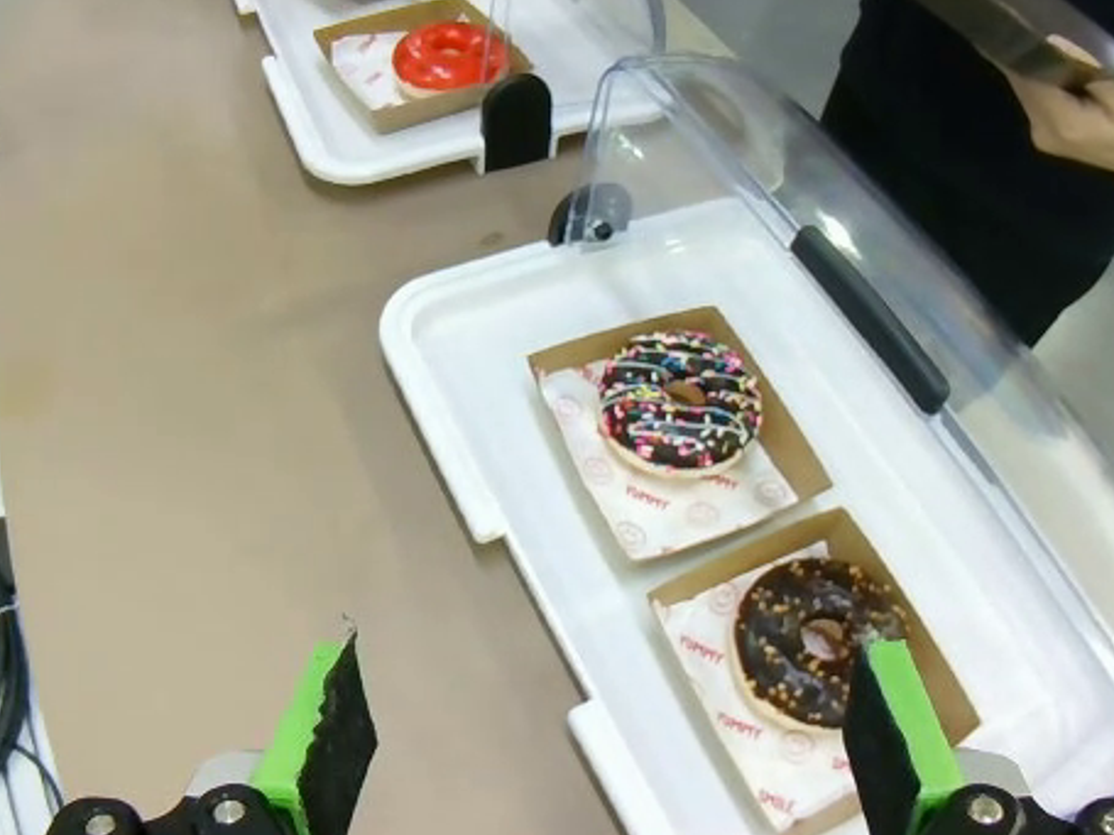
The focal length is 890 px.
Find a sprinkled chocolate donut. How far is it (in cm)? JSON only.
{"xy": [676, 390], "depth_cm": 49.6}
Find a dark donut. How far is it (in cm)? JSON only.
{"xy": [836, 598], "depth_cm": 44.1}
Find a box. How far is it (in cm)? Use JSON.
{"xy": [765, 752], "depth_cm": 41.8}
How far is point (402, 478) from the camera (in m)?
0.491
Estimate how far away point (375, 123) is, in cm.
62.4
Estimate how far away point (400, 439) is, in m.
0.504
